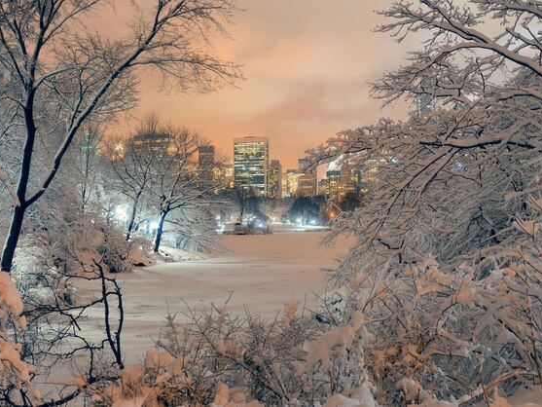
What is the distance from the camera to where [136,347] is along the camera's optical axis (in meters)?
9.70

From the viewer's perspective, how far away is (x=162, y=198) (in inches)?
1457

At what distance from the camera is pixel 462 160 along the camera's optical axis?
8215mm

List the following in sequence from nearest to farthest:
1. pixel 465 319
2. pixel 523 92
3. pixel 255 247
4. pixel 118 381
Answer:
pixel 118 381, pixel 465 319, pixel 523 92, pixel 255 247

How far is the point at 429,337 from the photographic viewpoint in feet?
14.0

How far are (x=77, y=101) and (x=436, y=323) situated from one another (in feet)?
32.7

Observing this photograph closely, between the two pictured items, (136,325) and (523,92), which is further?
(136,325)

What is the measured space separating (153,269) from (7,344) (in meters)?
25.5

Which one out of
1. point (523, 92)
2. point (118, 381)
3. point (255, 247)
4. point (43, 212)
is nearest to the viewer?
point (118, 381)

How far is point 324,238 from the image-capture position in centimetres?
806

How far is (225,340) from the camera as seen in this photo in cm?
508

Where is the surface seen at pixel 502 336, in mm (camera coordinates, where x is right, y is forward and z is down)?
(2034, 4581, 1167)

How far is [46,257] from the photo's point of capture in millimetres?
14833

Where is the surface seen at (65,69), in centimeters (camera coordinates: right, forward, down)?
(-430, 1069, -280)

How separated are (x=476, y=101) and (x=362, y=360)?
4233mm

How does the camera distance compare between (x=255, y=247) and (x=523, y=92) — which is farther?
(x=255, y=247)

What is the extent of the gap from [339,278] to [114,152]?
118 ft

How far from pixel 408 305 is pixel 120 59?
30.4 feet

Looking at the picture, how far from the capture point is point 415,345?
440cm

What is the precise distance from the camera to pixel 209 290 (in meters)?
18.2

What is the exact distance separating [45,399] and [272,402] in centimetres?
291

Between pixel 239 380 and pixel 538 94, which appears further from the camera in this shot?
pixel 538 94

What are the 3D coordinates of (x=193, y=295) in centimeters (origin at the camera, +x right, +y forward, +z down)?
(-258, 1699, 304)
